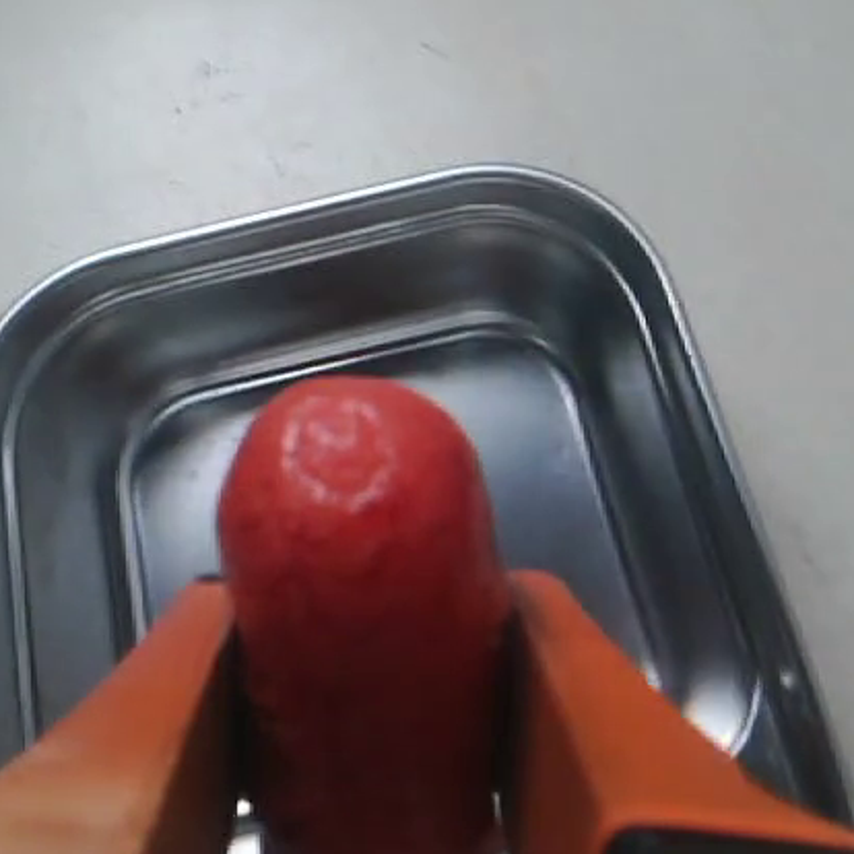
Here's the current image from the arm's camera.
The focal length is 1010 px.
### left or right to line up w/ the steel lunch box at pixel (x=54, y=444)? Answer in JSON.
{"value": "left"}

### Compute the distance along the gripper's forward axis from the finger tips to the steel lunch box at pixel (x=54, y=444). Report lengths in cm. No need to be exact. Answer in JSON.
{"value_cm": 11}

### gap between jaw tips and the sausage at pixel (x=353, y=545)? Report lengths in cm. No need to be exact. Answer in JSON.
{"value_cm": 4}

